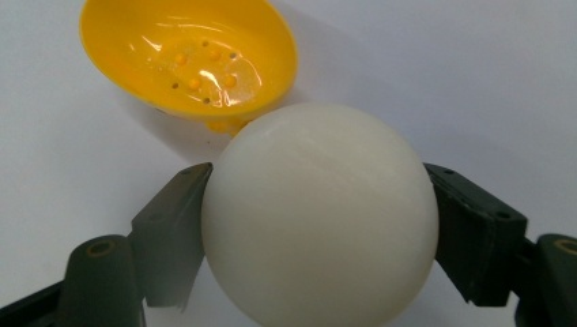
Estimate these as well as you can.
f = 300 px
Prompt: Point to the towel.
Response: This photo doesn't show any towel.

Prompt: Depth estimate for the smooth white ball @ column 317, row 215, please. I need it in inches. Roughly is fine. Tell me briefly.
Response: The depth of the smooth white ball @ column 317, row 215 is 3 inches.

